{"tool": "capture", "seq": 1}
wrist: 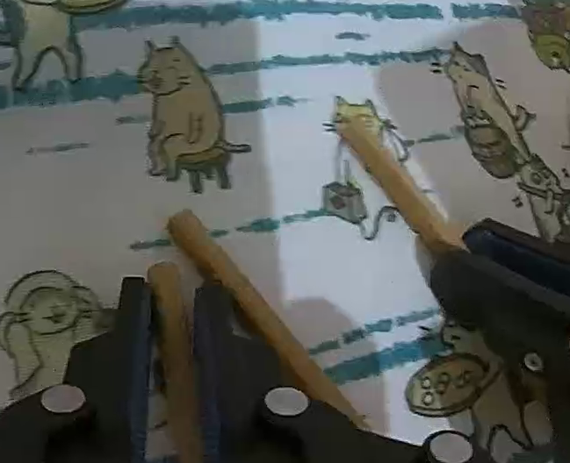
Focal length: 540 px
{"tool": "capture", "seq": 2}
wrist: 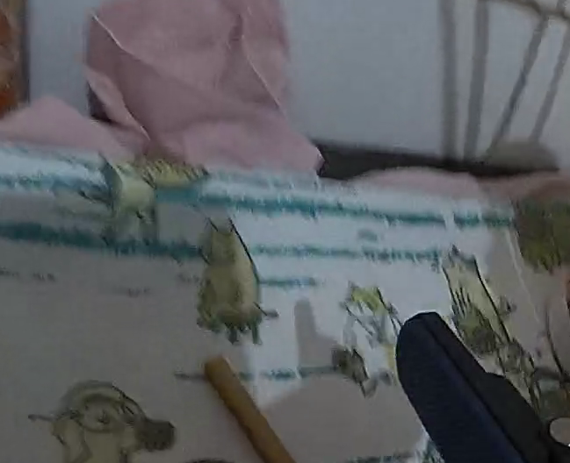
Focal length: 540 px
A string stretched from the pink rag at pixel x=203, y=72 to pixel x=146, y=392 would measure 117 mm.
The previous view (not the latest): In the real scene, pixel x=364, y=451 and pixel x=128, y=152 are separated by 100 mm, point to point.
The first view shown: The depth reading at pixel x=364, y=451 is 76 mm.
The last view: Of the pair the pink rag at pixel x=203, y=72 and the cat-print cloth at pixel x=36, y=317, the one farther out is the pink rag.
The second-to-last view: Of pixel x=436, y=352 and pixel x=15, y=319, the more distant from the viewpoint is pixel x=436, y=352.
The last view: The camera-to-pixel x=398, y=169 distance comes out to 274 mm.
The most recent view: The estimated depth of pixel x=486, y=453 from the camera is 77 mm.
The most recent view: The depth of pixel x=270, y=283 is 196 mm.
